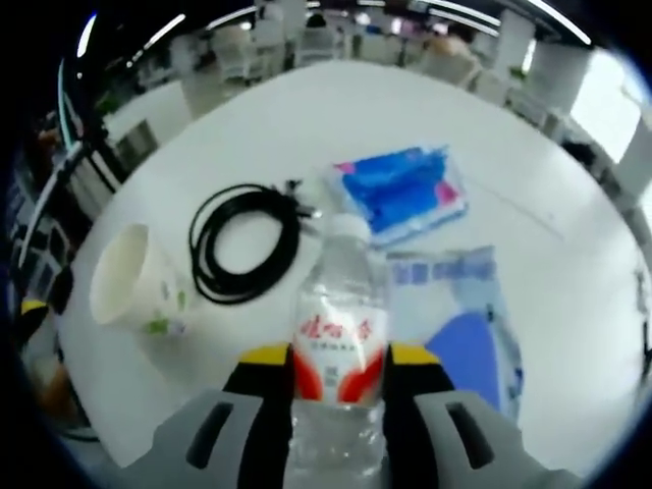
Depth comparison between point (x=347, y=158) and point (x=181, y=267): which is farther?
Answer: Point (x=347, y=158).
For this image, determine the depth of point (x=459, y=308).
Answer: 0.143 metres.
Compute the depth of point (x=192, y=311) in camera coordinates.
Answer: 0.150 metres.
What distance is point (x=418, y=198) from the camera at?
Answer: 0.198 metres.
Tell me the distance from the viewpoint to point (x=370, y=365).
Answer: 0.087 metres.
Depth of point (x=297, y=201) from the viewer?
Answer: 0.191 metres.
Say how far point (x=459, y=308) is from point (x=297, y=201).
Answer: 0.165 metres.
Could you work out the distance between point (x=192, y=311) and point (x=418, y=198)?
Answer: 0.233 metres.
